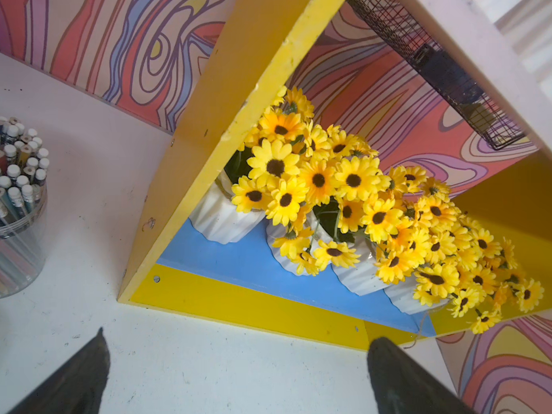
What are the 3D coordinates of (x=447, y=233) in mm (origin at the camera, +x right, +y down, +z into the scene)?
(181, 26, 320)

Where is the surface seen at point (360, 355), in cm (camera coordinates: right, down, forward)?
(16.4, 27.9, 57.4)

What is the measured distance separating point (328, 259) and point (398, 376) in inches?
6.03

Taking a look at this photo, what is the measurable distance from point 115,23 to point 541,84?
0.544m

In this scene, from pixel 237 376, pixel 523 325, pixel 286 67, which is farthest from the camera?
pixel 523 325

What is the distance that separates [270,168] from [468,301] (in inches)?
11.59

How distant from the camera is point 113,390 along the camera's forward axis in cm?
28.9

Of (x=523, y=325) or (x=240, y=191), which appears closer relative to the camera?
(x=240, y=191)

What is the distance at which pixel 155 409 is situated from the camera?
307mm

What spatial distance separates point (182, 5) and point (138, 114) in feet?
0.736

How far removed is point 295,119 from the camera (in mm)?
221

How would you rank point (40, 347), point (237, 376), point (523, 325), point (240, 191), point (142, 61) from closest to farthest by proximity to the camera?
point (240, 191)
point (40, 347)
point (237, 376)
point (142, 61)
point (523, 325)

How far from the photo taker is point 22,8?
0.372m

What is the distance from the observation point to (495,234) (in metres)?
0.493

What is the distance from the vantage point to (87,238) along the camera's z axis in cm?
34.5

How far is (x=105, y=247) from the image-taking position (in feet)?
1.164

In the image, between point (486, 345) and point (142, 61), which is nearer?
point (142, 61)

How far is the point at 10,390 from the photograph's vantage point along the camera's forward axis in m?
0.234

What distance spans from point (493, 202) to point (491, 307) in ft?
0.662

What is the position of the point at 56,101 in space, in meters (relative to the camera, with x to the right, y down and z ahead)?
(-0.390, -0.176, 0.415)

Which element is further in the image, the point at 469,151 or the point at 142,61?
the point at 469,151

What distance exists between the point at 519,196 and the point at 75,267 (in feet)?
2.200

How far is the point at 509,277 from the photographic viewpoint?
413mm
